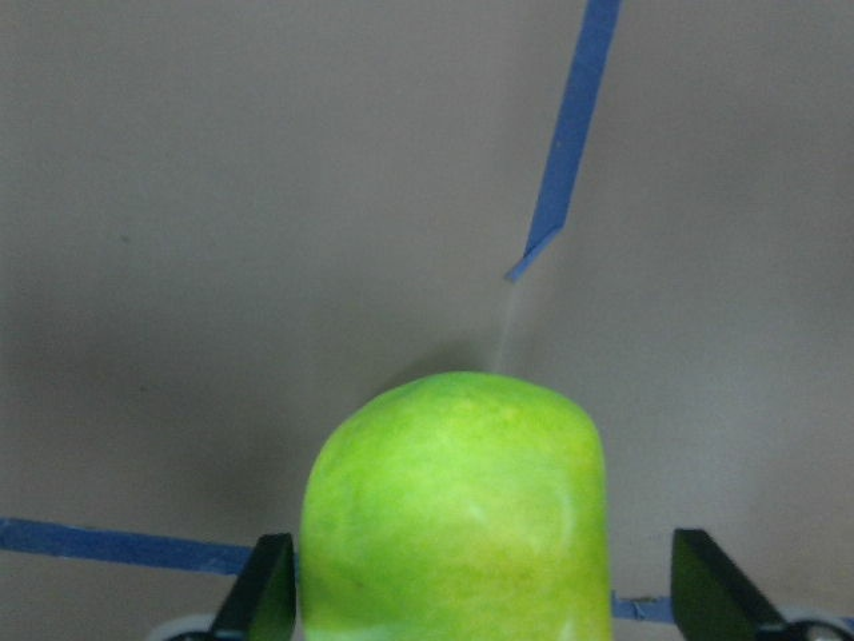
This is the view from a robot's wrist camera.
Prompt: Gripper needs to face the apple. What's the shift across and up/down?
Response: Left: 7 millimeters, up: 13 millimeters

